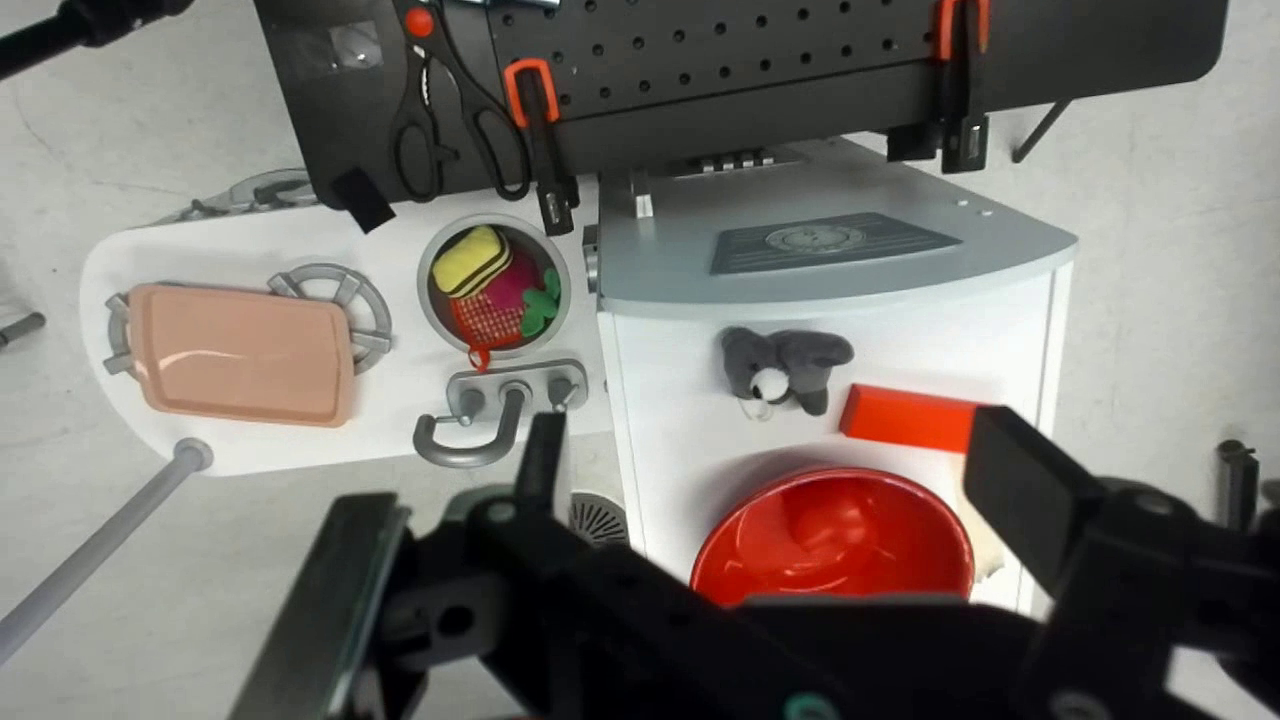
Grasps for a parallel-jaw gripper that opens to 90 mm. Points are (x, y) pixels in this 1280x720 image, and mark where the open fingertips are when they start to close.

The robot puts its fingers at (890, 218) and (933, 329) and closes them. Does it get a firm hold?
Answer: Yes

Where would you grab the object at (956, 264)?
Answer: [[848, 332], [860, 231]]

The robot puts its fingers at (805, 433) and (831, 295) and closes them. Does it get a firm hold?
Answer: No

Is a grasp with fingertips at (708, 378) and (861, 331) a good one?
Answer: Yes

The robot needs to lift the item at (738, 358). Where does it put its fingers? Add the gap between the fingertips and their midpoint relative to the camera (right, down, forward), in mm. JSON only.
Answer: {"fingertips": [[711, 392], [859, 323]], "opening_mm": 86, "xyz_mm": [78, -1, 394]}

